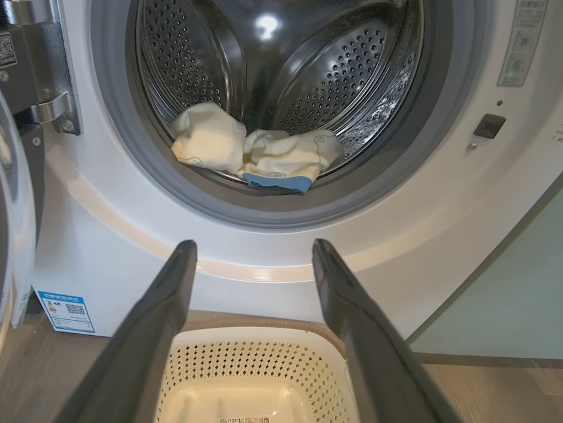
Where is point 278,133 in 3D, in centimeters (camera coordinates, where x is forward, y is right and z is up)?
(46.8, -0.5, 12.2)

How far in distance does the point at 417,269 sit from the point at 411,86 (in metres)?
0.227

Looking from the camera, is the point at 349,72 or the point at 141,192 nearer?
the point at 141,192

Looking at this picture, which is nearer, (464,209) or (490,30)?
(490,30)

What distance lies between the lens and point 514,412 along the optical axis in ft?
1.970

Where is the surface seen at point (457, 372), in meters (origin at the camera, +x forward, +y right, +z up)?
(0.637, 0.355, -0.325)

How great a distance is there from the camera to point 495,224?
364 millimetres

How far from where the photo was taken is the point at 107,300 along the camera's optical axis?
0.425 m

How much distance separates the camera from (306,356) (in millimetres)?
496

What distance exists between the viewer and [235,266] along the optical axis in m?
0.408

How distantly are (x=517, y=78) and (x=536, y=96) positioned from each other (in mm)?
26

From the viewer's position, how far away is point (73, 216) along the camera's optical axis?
0.319 metres

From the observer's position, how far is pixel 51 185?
29.4 cm

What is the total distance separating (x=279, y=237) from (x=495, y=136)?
9.91 inches

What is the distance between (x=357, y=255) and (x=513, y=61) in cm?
25.5

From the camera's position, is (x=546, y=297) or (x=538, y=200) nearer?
(x=538, y=200)

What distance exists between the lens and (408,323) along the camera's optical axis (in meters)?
0.499
